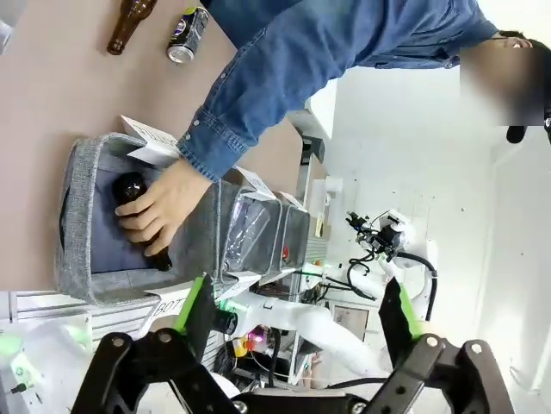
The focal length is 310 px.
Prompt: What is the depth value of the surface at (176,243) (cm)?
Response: 59.8

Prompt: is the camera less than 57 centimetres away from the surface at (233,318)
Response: no

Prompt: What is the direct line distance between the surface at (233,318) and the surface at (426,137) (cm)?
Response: 337.8

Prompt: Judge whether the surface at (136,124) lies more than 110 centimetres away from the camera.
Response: no

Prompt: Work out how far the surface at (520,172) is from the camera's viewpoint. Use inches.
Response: 91.7

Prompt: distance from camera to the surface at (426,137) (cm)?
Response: 345.8

